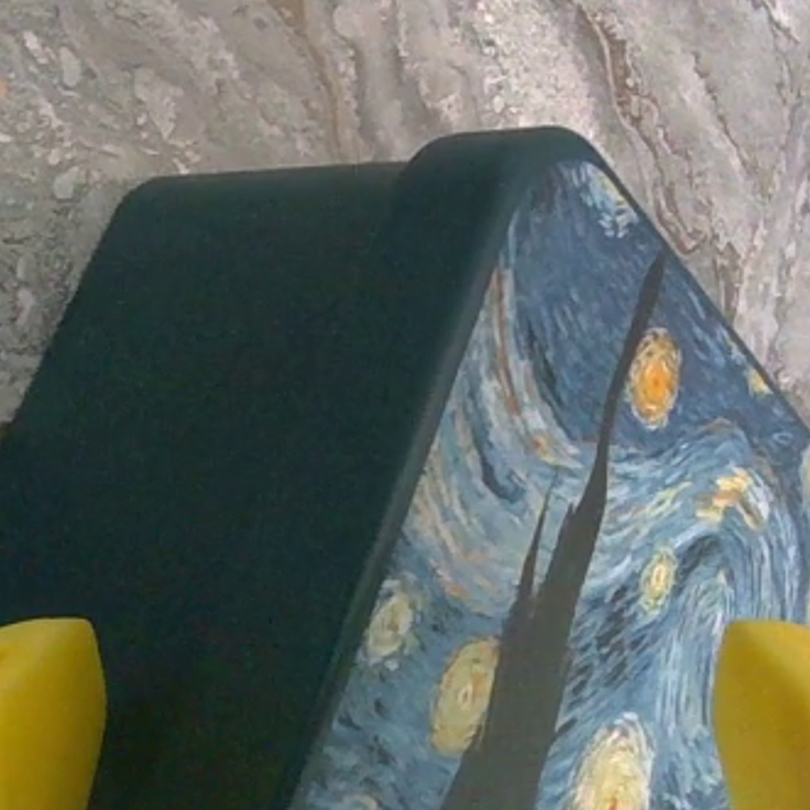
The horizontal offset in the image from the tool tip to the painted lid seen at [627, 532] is 1 inch right.
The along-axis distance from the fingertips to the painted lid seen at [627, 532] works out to 1 inch.
